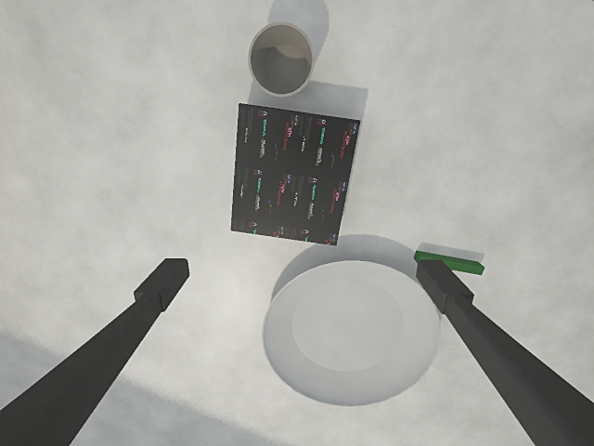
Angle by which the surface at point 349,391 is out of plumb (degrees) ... 55
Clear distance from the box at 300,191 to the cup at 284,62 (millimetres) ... 10
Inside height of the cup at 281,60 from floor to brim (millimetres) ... 43
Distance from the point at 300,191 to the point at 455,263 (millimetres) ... 199
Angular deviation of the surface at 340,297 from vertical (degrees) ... 90
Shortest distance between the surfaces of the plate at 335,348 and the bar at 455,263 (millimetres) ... 20
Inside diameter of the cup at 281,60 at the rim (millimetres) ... 53
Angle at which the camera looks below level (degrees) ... 71
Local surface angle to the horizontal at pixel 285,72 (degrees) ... 0
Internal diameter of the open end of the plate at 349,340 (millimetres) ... 214
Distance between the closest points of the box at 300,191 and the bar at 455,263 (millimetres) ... 100
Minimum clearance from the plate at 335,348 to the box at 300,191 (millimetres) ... 23
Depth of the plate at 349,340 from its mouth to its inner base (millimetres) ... 25
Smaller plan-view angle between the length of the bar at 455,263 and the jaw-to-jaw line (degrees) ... 10
